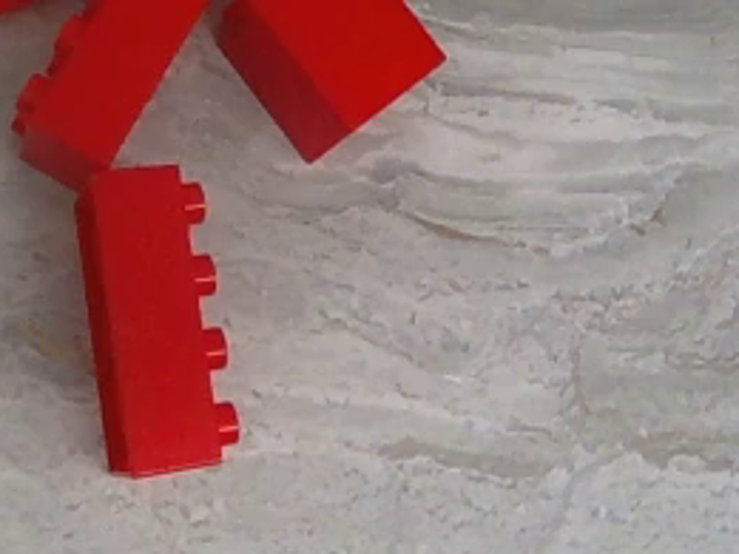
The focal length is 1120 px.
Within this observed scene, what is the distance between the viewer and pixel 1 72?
0.25m

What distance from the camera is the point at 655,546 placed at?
297 mm

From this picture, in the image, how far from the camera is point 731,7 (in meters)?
0.33

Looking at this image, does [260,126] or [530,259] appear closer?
[260,126]

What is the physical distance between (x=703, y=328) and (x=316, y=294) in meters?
0.11

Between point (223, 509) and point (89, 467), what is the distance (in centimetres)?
3.2

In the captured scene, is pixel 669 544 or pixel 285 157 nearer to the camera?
pixel 285 157

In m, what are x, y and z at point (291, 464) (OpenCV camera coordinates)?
(-0.019, 0.044, 0.266)

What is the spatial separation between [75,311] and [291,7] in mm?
85

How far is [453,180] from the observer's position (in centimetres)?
29.2

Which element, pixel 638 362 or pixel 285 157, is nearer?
pixel 285 157

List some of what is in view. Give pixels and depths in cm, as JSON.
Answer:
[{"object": "red bricks", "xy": [126, 41], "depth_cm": 23.5}]

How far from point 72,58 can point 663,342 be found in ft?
0.57

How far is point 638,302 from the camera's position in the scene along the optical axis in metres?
0.31

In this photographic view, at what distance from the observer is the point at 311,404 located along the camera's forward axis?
0.885 feet

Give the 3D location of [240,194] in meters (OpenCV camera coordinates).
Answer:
(-0.032, -0.020, 0.271)

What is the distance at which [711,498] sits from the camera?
0.30 m

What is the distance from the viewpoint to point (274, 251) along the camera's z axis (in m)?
0.27
